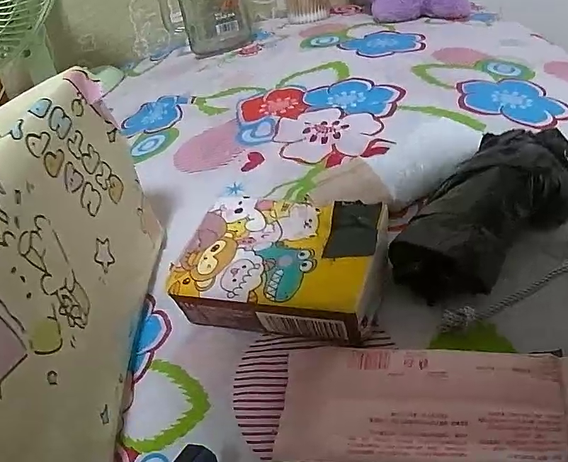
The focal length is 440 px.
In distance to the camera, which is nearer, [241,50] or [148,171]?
[148,171]

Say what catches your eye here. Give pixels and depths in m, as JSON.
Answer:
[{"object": "pink packet", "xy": [427, 413], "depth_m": 0.110}]

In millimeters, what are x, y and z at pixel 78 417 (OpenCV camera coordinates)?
(-67, 52, 116)

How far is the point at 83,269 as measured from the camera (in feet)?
0.459

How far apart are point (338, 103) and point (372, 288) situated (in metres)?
0.191

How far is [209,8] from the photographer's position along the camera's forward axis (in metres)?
0.453

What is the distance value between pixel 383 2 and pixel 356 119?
0.918 ft

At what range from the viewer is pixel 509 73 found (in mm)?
305

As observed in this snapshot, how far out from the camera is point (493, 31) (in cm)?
40.4

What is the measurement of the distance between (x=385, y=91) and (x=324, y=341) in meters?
0.217

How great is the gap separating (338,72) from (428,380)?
0.292 meters

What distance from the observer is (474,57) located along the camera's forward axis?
33.9 centimetres

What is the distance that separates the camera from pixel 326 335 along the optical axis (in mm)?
142

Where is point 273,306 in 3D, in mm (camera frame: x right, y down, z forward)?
(-4, 24, 140)

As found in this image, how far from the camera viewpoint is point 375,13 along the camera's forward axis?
1.553 feet

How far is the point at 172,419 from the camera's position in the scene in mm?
140

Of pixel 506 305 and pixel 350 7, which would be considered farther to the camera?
pixel 350 7
